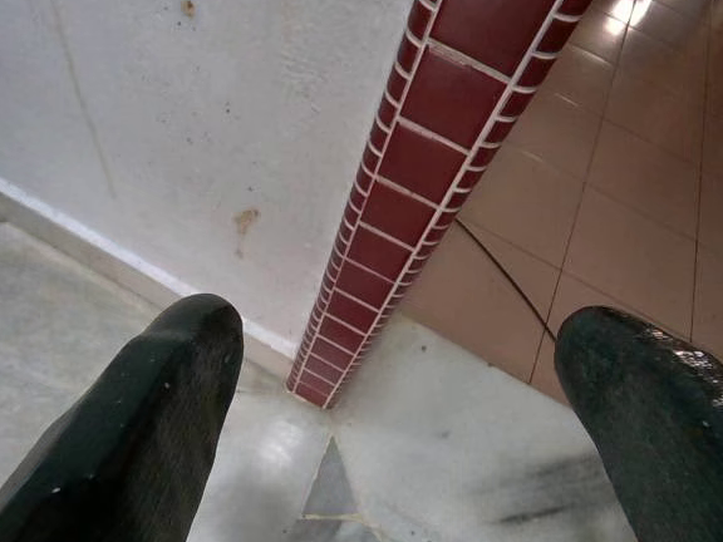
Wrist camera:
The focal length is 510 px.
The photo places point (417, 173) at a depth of 330 mm.
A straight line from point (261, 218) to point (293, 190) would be 69 mm long.
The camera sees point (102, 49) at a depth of 432 mm.
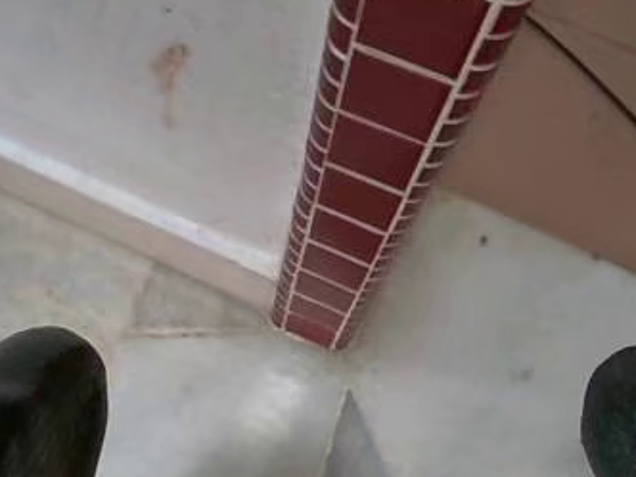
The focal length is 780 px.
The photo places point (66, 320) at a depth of 720 mm.
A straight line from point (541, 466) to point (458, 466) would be 79 mm long.
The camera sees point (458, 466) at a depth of 709 mm.
